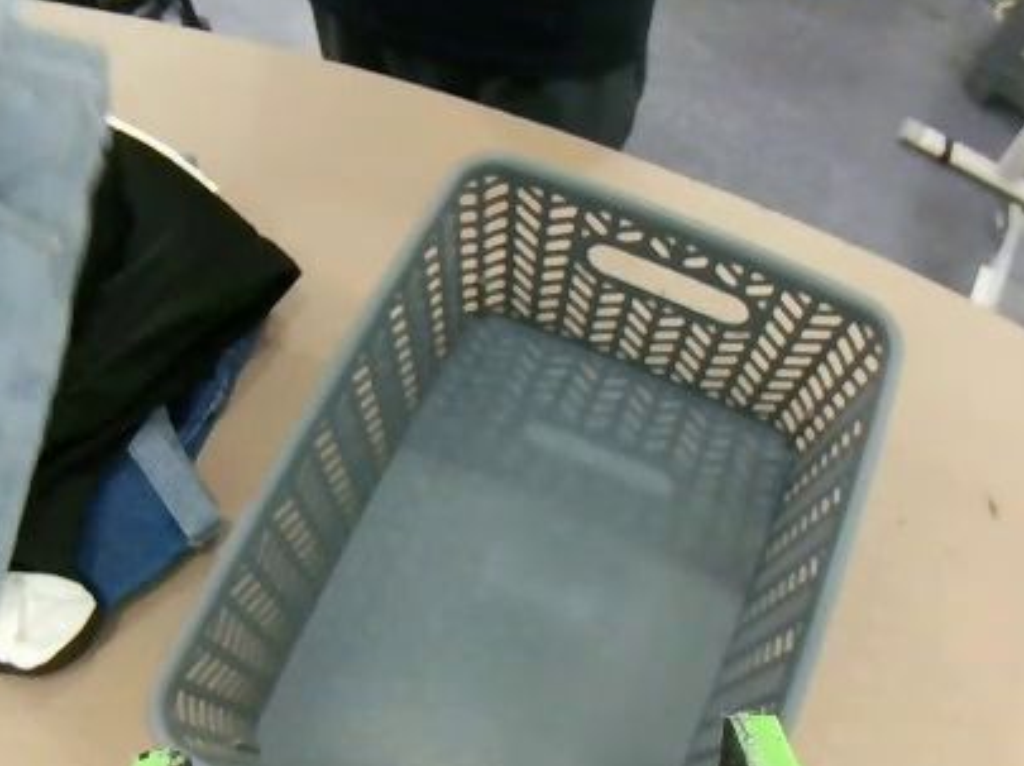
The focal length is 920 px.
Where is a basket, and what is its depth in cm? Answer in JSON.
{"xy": [544, 537], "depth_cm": 47.2}
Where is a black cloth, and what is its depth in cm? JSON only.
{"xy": [180, 279], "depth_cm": 42.4}
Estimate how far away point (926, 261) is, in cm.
165.4
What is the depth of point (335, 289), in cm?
52.3
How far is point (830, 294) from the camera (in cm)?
38.9
